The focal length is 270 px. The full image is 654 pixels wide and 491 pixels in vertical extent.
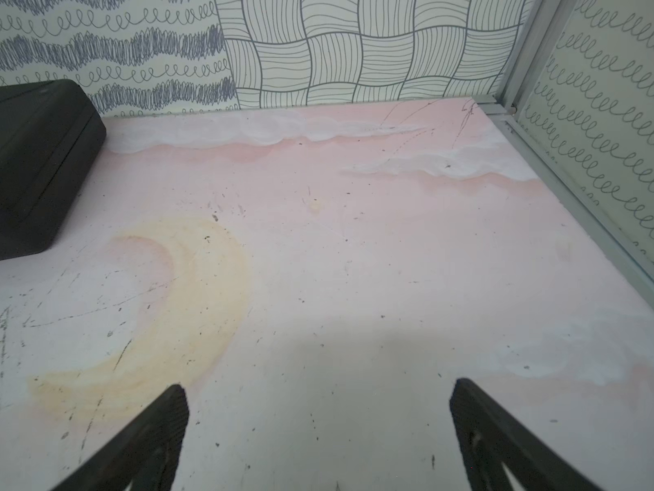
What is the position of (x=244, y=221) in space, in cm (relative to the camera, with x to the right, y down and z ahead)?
(-7.3, -2.0, 23.9)

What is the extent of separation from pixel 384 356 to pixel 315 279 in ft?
0.222

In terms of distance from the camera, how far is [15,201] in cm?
18.9

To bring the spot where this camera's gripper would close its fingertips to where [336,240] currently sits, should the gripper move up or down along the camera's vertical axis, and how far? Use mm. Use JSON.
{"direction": "up", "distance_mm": 53}

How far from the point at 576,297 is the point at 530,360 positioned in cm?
6.3

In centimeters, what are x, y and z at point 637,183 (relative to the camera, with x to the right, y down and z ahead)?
(30.0, -5.6, 27.7)

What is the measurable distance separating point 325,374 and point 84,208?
0.860 feet

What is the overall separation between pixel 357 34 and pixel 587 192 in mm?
323

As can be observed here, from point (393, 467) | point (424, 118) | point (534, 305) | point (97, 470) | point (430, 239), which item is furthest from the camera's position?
point (424, 118)

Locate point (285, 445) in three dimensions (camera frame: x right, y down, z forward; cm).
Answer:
(-2.2, 9.7, 14.4)

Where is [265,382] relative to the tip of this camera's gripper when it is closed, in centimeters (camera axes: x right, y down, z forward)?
(-3.3, 2.6, 6.6)

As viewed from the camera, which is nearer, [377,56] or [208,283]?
[208,283]

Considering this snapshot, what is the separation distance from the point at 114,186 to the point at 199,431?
9.45 inches

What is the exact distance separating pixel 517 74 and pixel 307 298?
41.9cm

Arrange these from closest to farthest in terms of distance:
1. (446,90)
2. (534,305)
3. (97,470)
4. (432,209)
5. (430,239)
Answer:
(97,470)
(534,305)
(430,239)
(432,209)
(446,90)

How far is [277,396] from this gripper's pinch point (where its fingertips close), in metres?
0.073

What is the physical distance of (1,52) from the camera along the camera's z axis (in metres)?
0.315

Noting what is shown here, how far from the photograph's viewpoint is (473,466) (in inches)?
3.40

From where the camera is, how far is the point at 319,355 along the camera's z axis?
0.171 metres

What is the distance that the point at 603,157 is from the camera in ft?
1.001

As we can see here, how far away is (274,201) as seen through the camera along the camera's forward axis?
0.255m

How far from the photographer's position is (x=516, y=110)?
403 mm

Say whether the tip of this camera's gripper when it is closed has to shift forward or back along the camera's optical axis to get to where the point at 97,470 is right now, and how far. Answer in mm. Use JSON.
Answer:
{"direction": "back", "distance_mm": 36}

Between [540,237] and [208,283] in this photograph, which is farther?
[540,237]

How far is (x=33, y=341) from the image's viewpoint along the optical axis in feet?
0.571

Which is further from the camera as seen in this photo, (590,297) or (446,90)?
(446,90)

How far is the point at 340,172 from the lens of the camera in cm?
28.1
